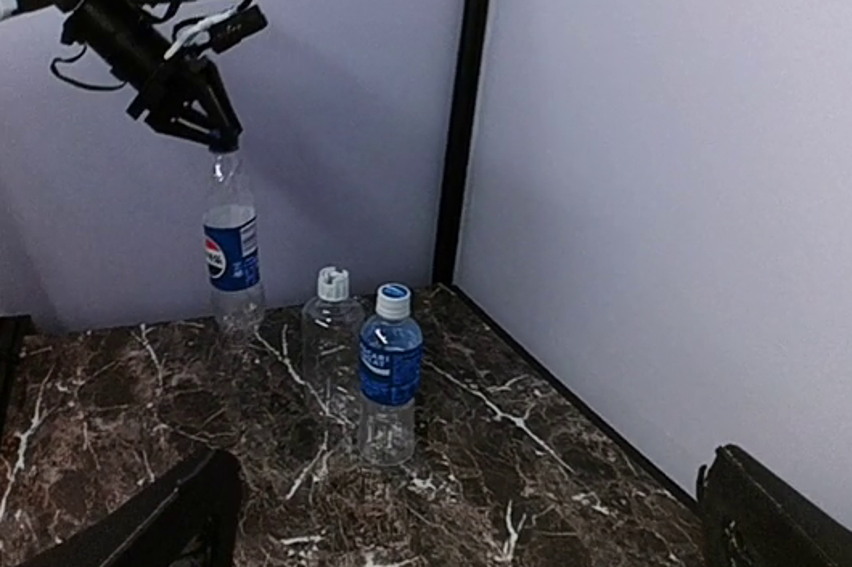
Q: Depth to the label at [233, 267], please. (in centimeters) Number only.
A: 53.8
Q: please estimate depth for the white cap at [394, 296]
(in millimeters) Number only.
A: 497
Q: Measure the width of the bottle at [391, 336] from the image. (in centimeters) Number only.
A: 5.8
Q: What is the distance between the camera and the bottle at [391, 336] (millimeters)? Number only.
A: 502
